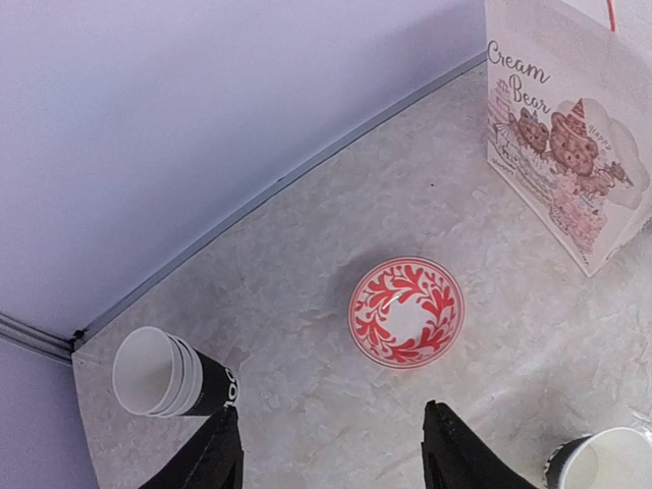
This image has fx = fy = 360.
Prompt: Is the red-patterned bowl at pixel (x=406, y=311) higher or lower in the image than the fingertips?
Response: higher

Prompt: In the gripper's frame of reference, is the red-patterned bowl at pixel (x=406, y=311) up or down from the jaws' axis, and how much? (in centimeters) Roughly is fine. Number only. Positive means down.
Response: 15

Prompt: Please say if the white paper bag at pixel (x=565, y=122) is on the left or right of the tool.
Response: right

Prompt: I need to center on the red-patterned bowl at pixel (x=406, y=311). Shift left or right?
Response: right

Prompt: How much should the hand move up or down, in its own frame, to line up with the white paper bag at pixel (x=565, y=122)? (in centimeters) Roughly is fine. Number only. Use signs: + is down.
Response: -7

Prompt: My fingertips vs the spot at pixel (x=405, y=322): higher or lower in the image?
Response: lower

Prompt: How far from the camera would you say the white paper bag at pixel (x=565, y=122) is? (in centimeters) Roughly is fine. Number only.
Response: 26

